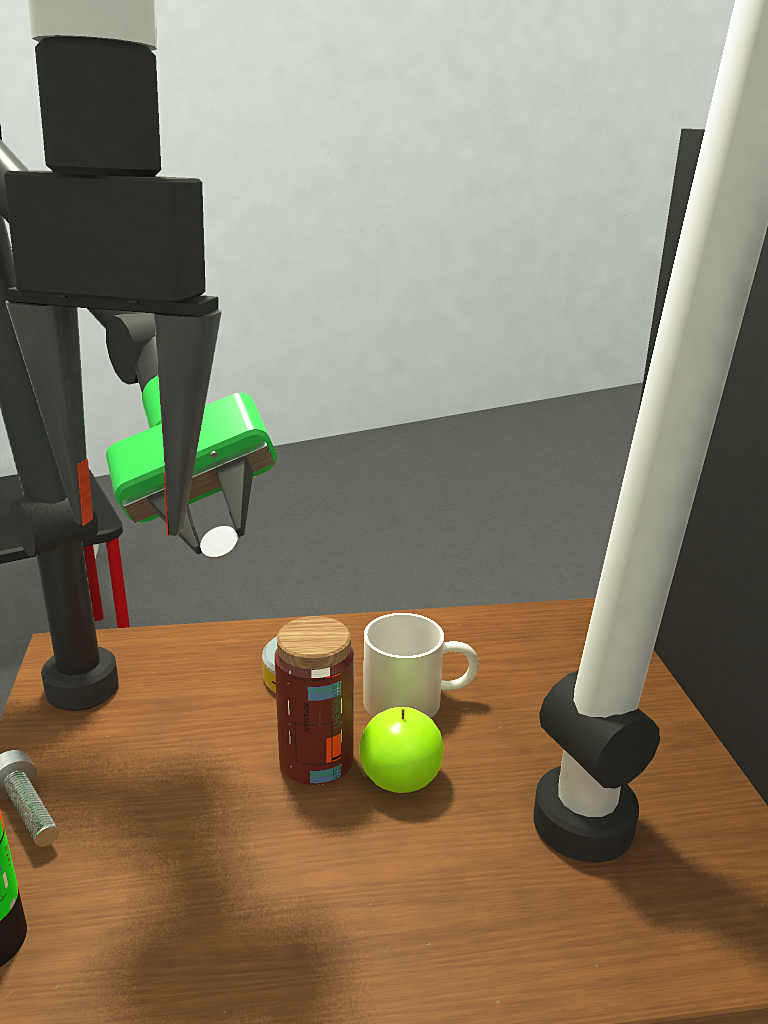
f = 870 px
straight-line distance the jar at x=315, y=699 to the mug at x=409, y=672: 12.6cm.
the bolt at x=25, y=796 camera depth: 72.7cm.
the coin at x=219, y=542 depth estimate: 56.0cm.
